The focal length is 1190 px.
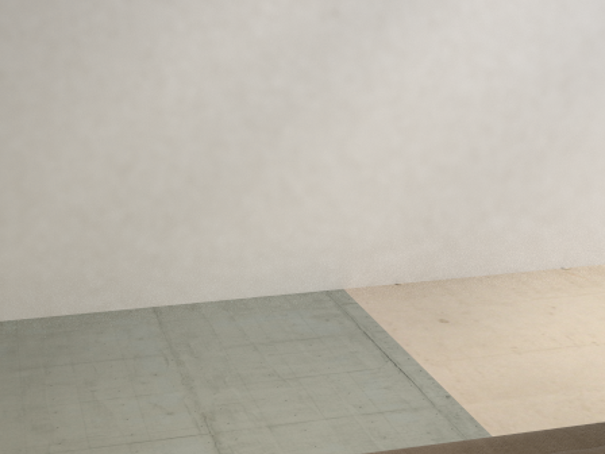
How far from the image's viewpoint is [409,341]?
3613 mm

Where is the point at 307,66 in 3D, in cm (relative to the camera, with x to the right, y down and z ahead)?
(2, -53, 392)

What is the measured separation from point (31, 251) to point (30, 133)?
1.26 feet

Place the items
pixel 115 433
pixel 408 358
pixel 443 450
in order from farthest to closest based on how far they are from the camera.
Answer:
pixel 408 358 > pixel 115 433 > pixel 443 450

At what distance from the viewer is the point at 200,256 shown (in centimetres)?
398

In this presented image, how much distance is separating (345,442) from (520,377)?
2.08 feet

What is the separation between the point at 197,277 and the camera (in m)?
3.99

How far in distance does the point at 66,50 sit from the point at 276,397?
4.27ft

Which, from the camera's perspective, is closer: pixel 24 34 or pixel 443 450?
pixel 443 450

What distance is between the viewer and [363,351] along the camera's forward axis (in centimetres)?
353

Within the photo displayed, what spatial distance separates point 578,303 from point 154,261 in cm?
139

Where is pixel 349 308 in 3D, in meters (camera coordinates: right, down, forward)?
(0.15, 0.26, 3.92)

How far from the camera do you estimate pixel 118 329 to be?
12.4ft

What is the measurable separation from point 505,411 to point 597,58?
1603 mm

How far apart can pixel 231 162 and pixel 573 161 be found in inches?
48.7

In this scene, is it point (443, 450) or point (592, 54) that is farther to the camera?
point (592, 54)

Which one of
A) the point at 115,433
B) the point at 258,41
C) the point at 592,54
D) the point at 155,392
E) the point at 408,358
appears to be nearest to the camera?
the point at 115,433

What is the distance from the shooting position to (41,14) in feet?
12.0

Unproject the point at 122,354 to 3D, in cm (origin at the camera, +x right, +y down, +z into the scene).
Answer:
(-53, 37, 354)

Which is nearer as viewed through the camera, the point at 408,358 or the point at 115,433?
the point at 115,433

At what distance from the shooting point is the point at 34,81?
3707 millimetres

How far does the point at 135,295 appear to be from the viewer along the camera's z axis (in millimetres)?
3952

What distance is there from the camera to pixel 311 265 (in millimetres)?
4084
